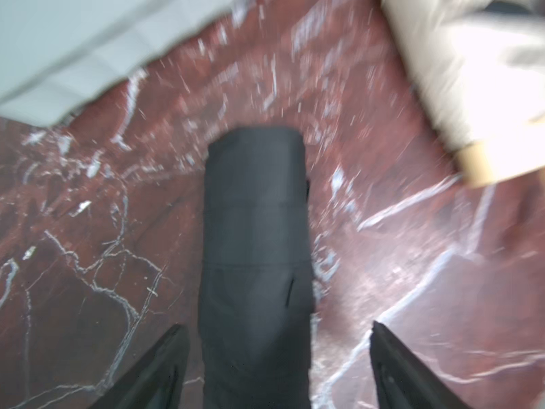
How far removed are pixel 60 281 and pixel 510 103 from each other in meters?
0.304

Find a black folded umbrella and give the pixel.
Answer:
(255, 247)

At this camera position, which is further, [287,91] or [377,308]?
[287,91]

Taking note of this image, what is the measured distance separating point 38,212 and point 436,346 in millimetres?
290

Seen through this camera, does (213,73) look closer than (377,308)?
No

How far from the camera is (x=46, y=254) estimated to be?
0.171 metres

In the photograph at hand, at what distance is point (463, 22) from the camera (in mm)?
121

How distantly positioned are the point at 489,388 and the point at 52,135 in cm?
34.1

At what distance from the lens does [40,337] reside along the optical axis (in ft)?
0.541

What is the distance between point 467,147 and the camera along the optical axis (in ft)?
0.435

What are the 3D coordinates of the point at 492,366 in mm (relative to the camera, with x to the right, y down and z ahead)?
(134, 92, 137)

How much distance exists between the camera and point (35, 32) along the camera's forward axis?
117 millimetres

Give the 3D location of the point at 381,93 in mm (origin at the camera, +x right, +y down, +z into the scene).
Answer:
(77, -74, 160)

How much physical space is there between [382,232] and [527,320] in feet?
0.321

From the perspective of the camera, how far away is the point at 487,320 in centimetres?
13.9

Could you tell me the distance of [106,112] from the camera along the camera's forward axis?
178mm

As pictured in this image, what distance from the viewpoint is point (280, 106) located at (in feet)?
0.543
